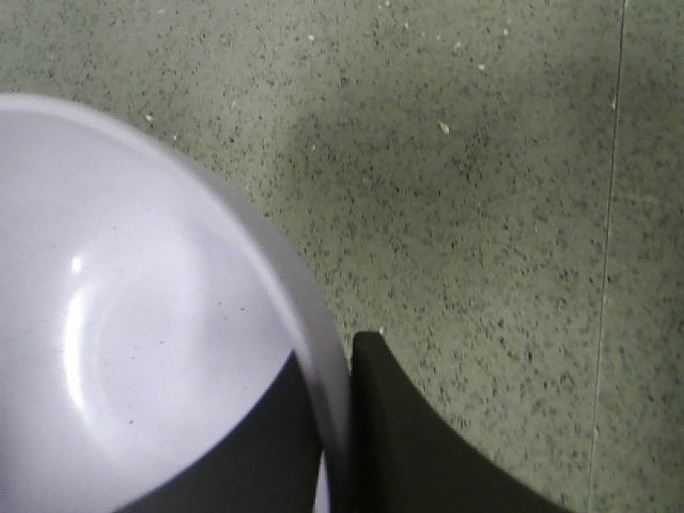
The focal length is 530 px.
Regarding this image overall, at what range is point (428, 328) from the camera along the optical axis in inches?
11.14

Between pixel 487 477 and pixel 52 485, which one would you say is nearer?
pixel 487 477

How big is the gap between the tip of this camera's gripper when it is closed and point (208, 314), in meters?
0.044

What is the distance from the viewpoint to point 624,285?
10.75 inches

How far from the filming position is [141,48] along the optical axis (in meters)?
0.356

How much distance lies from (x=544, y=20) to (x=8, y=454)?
0.330 meters

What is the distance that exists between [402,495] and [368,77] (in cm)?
29.4

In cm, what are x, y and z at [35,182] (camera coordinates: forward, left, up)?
(13.9, 8.0, 1.6)

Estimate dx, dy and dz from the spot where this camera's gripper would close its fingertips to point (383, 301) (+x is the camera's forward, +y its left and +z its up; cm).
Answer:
(17.0, -2.2, -0.3)

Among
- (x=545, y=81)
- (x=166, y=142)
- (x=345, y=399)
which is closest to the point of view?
(x=345, y=399)

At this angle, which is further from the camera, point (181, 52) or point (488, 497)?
point (181, 52)

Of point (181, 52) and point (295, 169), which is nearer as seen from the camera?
point (295, 169)

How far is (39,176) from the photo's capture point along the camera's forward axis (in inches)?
5.43

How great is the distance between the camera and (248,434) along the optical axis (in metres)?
0.076

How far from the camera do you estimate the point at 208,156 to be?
0.328 metres

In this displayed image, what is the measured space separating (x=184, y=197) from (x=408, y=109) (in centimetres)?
20.9

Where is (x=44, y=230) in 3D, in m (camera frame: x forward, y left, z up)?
(0.148, 0.083, 0.003)

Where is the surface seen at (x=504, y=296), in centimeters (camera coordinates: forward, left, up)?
(28.1, -8.6, -2.9)

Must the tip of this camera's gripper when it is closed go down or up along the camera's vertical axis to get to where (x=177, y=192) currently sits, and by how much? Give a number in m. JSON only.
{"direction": "up", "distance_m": 0.042}

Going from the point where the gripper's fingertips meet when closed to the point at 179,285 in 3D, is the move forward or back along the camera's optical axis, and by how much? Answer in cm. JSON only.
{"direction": "forward", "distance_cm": 2.6}

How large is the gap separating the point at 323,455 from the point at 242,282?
5.6cm

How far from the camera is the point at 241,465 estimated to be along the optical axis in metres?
0.068

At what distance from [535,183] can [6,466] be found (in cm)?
26.4

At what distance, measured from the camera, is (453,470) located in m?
0.067

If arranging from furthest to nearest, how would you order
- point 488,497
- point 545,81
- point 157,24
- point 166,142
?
point 157,24
point 166,142
point 545,81
point 488,497

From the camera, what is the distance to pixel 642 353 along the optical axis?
0.868 ft

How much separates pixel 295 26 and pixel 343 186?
116 mm
